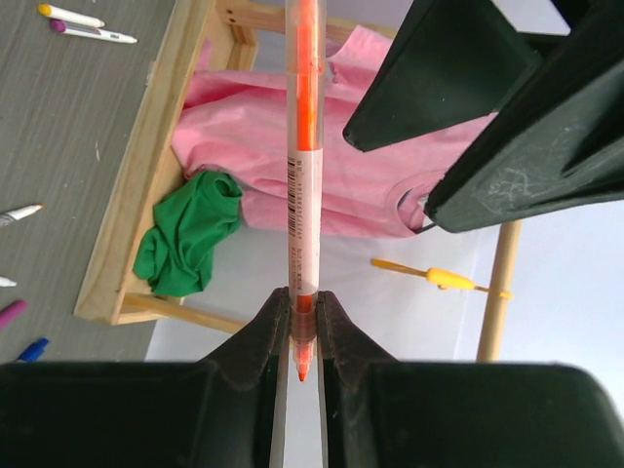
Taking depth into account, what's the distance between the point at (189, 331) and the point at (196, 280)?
12.9 centimeters
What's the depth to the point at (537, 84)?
8.8 centimeters
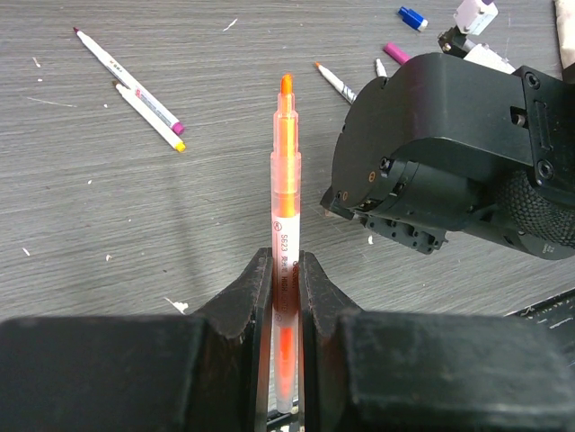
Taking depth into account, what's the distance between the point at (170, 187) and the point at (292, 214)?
21.6 centimeters
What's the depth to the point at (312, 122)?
36.9 centimeters
